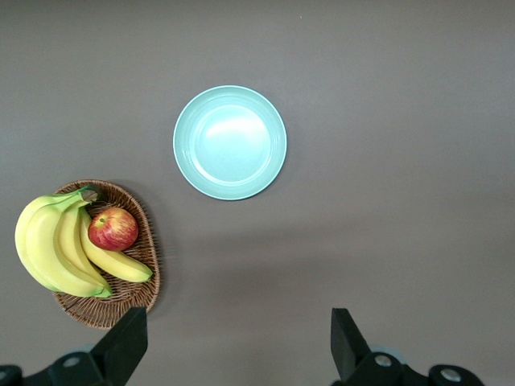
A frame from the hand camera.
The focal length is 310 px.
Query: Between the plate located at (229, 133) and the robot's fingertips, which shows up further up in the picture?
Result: In the picture, the plate located at (229, 133) appears further up.
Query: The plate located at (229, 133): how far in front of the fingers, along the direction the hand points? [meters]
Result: Approximately 0.409 meters.
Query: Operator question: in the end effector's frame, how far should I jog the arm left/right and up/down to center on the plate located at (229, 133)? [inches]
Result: Move the gripper 1.8 inches to the left and 5.5 inches up.
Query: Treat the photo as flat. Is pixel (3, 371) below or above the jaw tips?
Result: In the photo, pixel (3, 371) is below the jaw tips.
